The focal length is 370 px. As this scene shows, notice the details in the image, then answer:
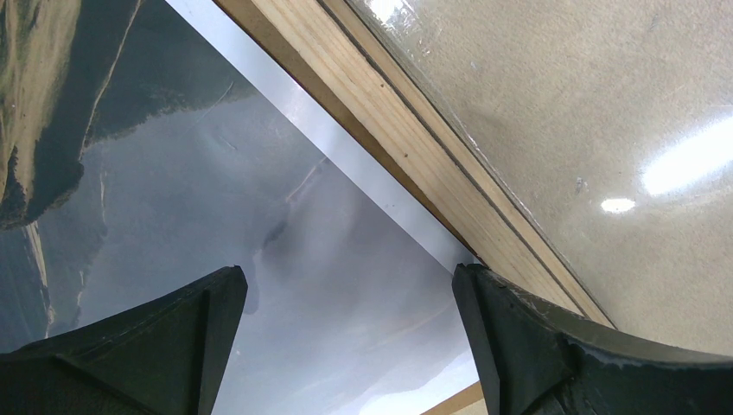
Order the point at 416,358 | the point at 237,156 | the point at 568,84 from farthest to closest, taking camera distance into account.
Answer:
1. the point at 416,358
2. the point at 237,156
3. the point at 568,84

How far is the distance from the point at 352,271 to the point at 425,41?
0.310ft

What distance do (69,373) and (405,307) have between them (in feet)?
0.399

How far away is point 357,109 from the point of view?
131 mm

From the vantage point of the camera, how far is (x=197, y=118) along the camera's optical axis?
142 millimetres

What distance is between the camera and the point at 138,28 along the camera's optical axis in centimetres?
13.2

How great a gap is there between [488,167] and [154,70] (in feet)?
0.426

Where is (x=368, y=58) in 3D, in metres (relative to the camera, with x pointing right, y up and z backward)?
(-0.001, 0.051, -0.125)

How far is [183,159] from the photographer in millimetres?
150

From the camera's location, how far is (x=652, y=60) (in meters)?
0.119

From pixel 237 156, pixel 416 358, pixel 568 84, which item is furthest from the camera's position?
pixel 416 358

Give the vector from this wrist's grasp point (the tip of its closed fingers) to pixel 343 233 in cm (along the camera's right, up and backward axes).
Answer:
(-0.4, 1.6, -0.5)

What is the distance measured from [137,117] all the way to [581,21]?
0.164 m

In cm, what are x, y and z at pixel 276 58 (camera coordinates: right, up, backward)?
(-3.4, 5.4, -13.0)

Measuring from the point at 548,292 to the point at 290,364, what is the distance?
0.414 ft

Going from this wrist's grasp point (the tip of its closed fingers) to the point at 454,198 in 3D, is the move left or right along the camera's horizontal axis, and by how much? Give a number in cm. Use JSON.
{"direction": "right", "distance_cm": 3.9}

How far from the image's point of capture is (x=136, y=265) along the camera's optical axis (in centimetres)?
17.5

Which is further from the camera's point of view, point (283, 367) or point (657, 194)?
point (283, 367)

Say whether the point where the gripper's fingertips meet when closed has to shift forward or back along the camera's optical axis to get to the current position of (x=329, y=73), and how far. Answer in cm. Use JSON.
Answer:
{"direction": "back", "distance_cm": 2.1}

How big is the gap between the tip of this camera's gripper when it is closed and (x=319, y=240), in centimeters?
2.1

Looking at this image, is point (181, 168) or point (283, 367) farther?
point (283, 367)

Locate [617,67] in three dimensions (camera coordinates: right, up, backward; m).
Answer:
(0.081, 0.047, -0.121)

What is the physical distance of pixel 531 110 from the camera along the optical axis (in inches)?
5.07

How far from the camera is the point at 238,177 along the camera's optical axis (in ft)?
0.490

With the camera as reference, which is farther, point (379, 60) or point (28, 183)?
point (28, 183)

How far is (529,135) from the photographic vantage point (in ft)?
0.434
